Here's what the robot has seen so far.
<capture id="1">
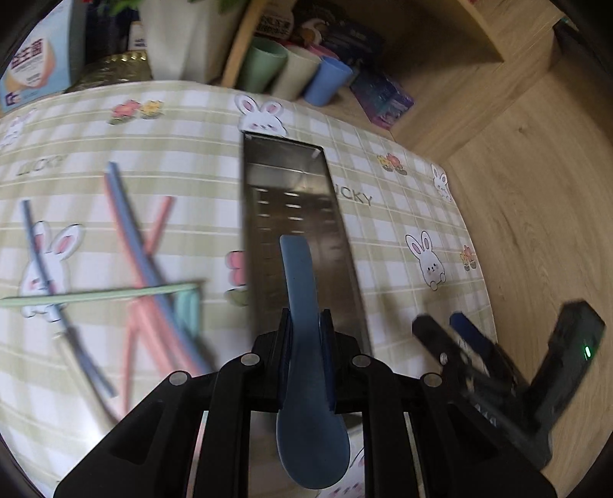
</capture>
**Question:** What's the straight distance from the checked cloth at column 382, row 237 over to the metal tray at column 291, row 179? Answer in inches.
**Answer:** ~5.5 inches

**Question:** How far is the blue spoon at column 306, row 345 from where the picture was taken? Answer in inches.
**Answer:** ~4.3 inches

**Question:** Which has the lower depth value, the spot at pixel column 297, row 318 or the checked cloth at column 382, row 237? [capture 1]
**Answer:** the spot at pixel column 297, row 318

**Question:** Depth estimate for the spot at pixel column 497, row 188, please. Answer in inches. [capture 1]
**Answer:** ~15.2 inches

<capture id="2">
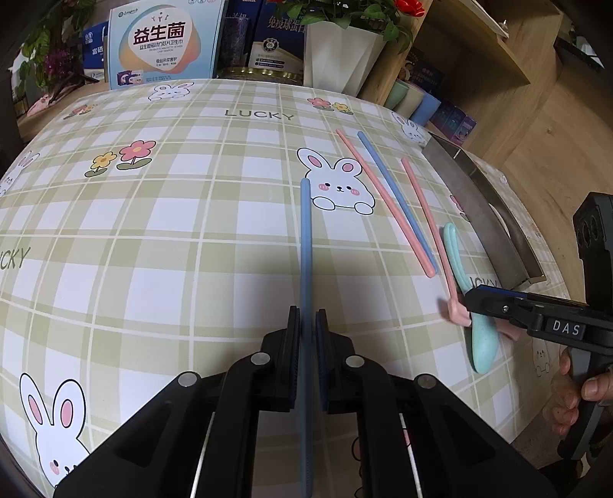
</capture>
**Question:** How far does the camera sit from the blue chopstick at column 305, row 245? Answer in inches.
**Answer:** ~6.4 inches

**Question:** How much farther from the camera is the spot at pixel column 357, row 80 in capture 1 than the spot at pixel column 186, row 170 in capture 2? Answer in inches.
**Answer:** 13.9 inches

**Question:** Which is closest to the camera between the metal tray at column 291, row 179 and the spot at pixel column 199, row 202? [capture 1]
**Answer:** the spot at pixel column 199, row 202

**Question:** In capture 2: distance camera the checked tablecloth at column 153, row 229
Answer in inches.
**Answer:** ~5.4 inches

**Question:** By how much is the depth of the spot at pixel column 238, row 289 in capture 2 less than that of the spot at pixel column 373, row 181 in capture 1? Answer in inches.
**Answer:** 8.3 inches

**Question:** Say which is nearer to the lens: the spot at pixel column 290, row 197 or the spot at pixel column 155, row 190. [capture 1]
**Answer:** the spot at pixel column 155, row 190

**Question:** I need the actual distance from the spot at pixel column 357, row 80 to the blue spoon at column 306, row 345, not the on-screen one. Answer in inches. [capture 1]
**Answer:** ~27.7 inches

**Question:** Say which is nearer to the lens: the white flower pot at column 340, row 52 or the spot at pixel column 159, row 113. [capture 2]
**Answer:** the spot at pixel column 159, row 113

